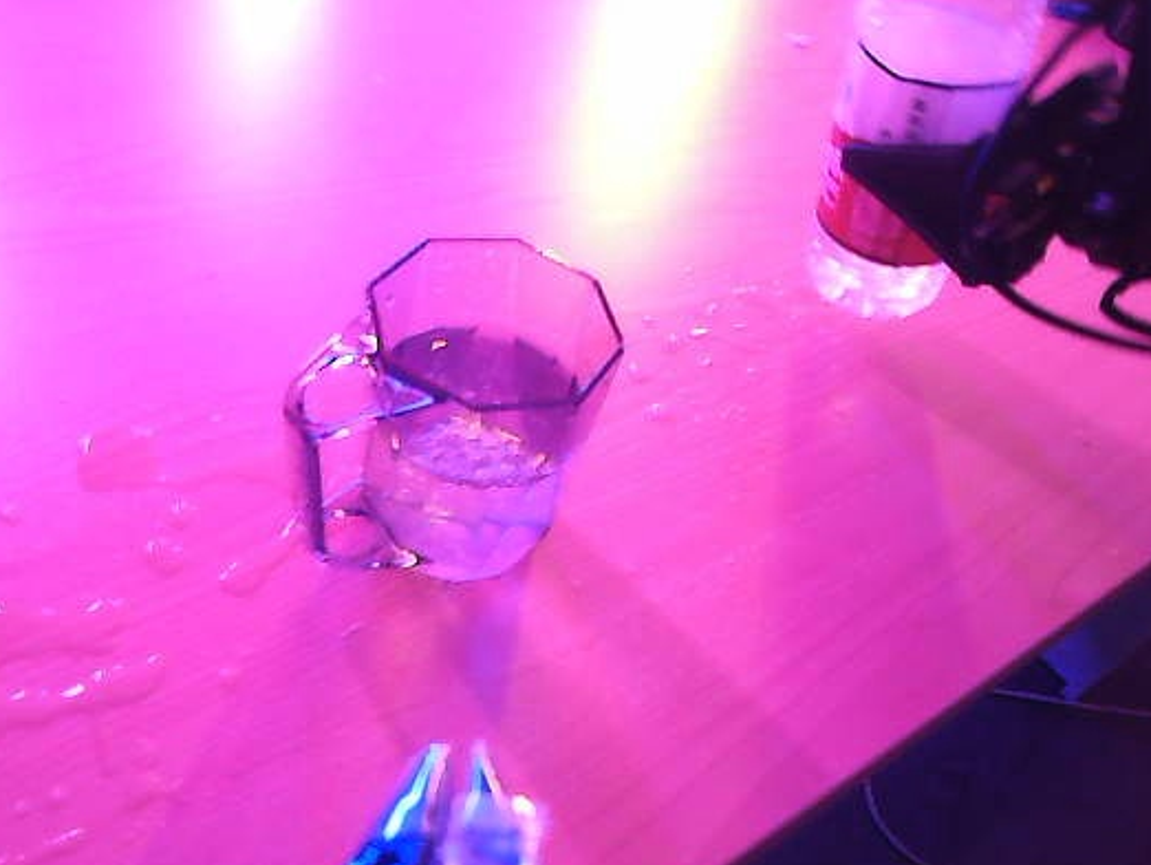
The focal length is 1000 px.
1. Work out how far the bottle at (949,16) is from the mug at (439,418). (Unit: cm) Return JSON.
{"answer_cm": 25.8}
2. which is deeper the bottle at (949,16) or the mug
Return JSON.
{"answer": "bottle"}
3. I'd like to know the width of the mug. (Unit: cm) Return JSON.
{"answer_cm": 8.7}
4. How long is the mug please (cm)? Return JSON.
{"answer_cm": 12.5}
